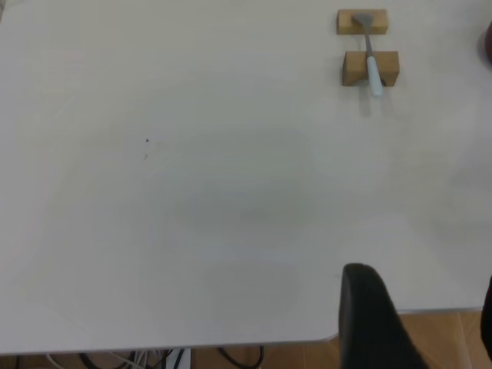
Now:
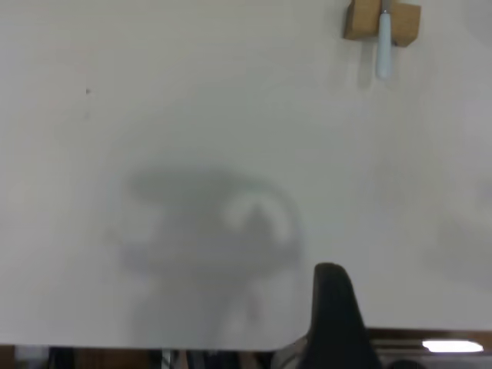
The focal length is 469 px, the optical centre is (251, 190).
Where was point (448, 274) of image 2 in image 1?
[478, 255]
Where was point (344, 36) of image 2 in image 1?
[342, 84]
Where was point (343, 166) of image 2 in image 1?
[360, 174]
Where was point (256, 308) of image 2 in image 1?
[300, 300]
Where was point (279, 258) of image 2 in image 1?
[316, 254]
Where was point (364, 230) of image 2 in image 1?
[390, 223]
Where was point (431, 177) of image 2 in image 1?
[439, 175]
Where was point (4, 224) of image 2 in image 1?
[75, 245]
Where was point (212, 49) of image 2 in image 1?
[241, 103]
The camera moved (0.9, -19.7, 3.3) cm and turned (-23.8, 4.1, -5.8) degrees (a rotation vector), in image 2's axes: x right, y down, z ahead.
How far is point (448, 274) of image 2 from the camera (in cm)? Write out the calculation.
Same point in image 1: (478, 255)
Lens distortion: small
Without the rotation = (478, 255) rotated by (23.8, -4.1, 5.8) degrees = (444, 79)
Parallax in y = 79 − 274 = -195 px
Pixels from centre = 79 − 190 = -111 px
Depth = (focal length × move down − pixels from centre × move ahead) ÷ parallax = (469 × (-19.7) − (-111) × 3.3) ÷ (-195) = (-9239.3 − (-366.3)) ÷ (-195) = -8873 ÷ (-195) = 45.5 cm
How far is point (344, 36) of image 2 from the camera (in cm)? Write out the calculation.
Same point in image 1: (342, 84)
Lens distortion: small
Without the rotation = (342, 84) rotated by (23.8, -4.1, 5.8) degrees = (346, -143)
Parallax in y = -143 − 36 = -179 px
Pixels from centre = -143 − 190 = -333 px
Depth = (focal length × move down − pixels from centre × move ahead) ÷ parallax = (469 × (-19.7) − (-333) × 3.3) ÷ (-179) = (-9239.3 − (-1098.9)) ÷ (-179) = -8140.4 ÷ (-179) = 45.5 cm
